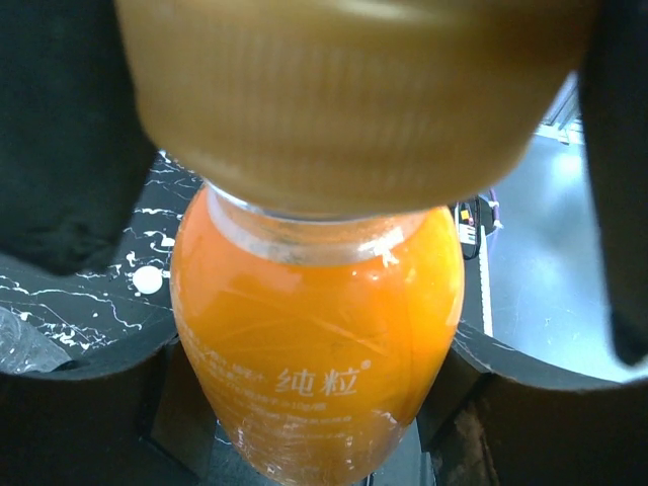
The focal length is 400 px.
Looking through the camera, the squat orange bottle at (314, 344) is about 6.8 centimeters away.
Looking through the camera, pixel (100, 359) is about 7.6 centimeters away.
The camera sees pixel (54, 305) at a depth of 44.5 centimeters.
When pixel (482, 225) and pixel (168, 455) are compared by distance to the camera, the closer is pixel (168, 455).
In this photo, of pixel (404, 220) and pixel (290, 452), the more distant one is pixel (290, 452).
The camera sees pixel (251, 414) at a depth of 8.2 centimeters.
